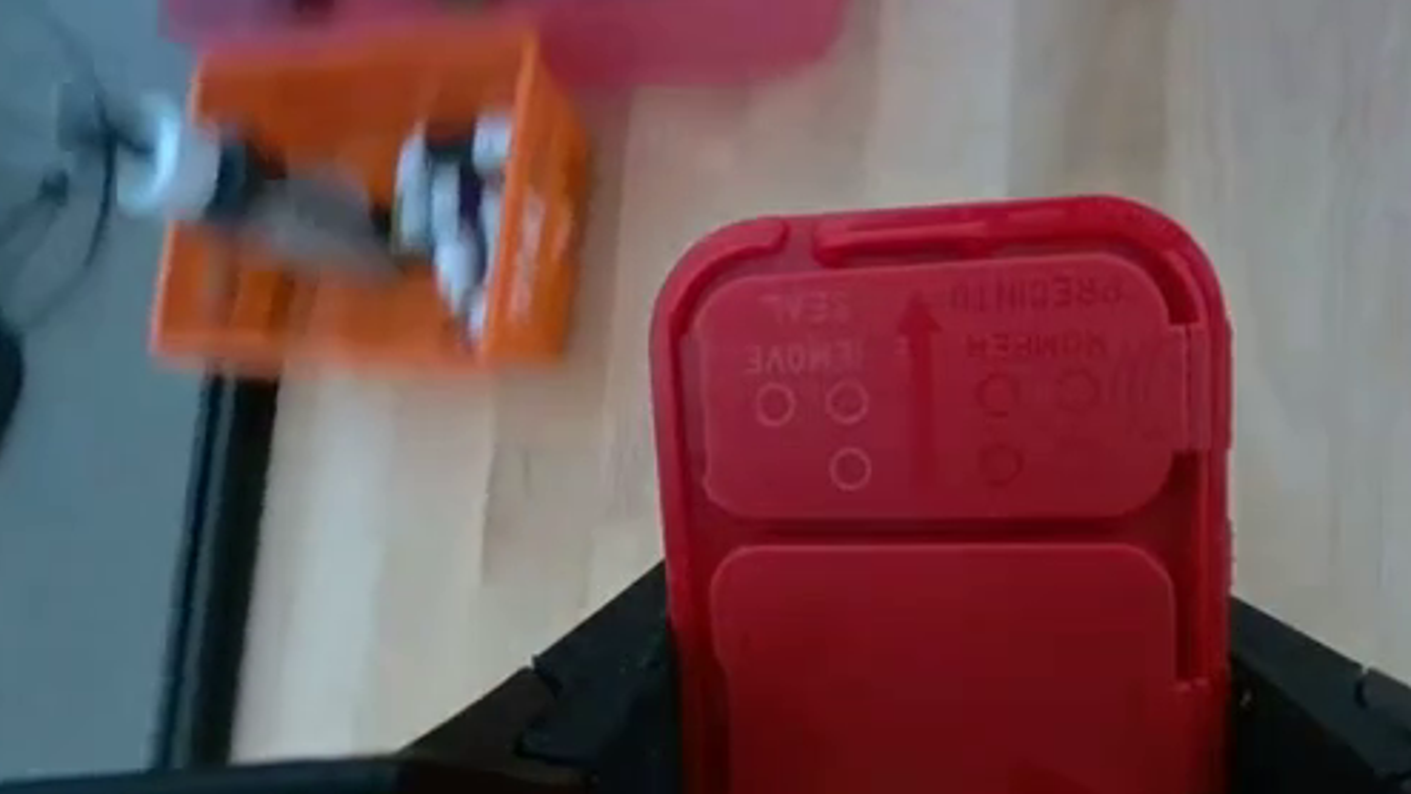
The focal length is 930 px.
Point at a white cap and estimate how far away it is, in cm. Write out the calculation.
Pixel: (169, 175)
Endpoints: (160, 216), (177, 109)
Span in pixels = sqrt((177 - 160)^2 + (216 - 109)^2) = 108 px
Actual span: about 3.4 cm
Depth = focal length * actual span / span in pixels = 930 * 3.4 / 108 = 29.3 cm
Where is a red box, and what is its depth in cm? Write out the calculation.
Pixel: (943, 372)
Endpoints: (669, 567), (1226, 560)
Span in pixels = sqrt((1226 - 669)^2 + (567 - 560)^2) = 557 px
Actual span: about 4.5 cm
Depth = focal length * actual span / span in pixels = 930 * 4.5 / 557 = 7.5 cm
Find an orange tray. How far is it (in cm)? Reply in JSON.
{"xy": [249, 315], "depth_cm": 35.2}
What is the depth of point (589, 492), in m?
0.33
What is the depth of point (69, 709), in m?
1.59
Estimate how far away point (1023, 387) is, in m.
0.07
